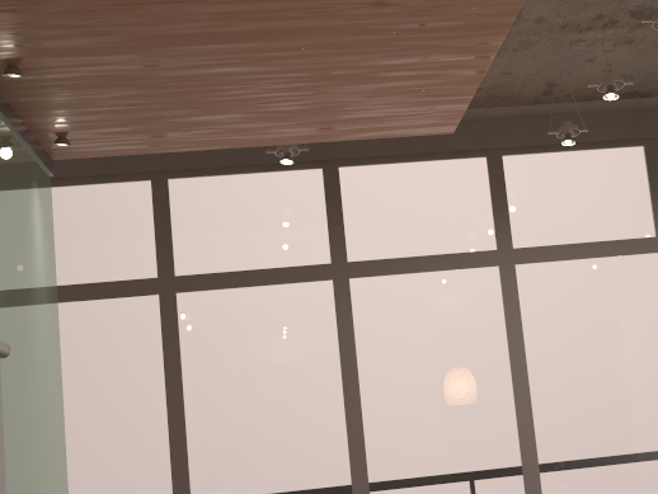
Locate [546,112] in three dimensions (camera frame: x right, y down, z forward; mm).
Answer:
(1373, -849, 6992)

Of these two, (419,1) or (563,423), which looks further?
(563,423)

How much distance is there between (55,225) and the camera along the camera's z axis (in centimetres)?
673

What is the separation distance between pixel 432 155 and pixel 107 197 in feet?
6.44

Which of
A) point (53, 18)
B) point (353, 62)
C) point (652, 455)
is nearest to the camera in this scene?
point (53, 18)

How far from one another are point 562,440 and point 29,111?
3.99 m

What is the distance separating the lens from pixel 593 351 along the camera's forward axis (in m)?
6.72

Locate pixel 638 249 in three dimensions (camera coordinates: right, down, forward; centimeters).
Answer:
(192, 2, 684)

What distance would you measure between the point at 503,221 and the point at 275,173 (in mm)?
1425

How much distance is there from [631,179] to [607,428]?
5.14 feet

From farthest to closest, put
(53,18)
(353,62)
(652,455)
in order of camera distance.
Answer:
(652,455)
(353,62)
(53,18)

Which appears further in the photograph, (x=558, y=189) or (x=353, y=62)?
(x=558, y=189)

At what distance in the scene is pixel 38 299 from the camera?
4.02 meters

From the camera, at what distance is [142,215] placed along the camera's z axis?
6.76m

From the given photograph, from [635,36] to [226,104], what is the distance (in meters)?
2.84

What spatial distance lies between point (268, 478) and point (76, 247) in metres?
1.75

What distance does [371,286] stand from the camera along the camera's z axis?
265 inches

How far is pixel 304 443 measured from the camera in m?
6.55

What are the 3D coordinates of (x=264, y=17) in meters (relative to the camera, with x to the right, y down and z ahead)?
(-0.18, -0.65, 3.21)

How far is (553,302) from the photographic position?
6.77 meters

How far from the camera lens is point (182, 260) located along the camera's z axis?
6.72 metres

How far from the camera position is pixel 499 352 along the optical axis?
6.70 metres

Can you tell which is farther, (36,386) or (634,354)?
(634,354)
